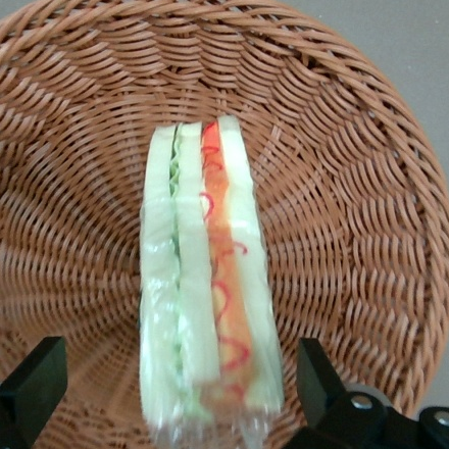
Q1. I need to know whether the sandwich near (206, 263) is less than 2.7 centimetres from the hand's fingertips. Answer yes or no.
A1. No.

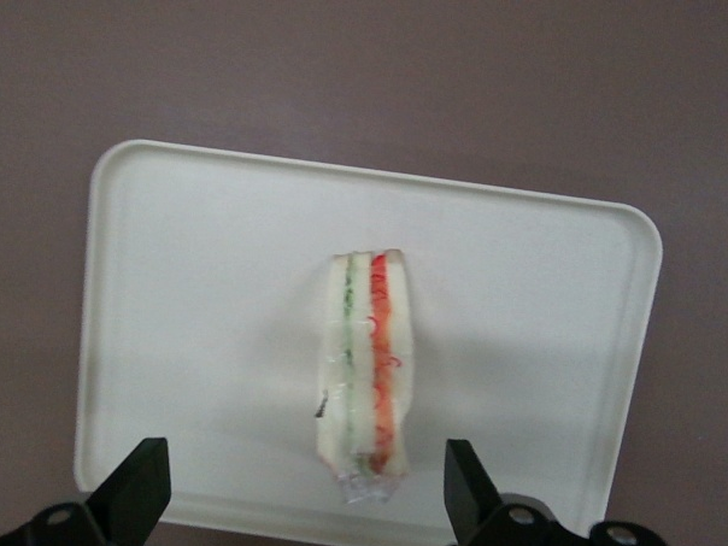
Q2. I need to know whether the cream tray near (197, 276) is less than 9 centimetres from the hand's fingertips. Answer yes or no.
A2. No.

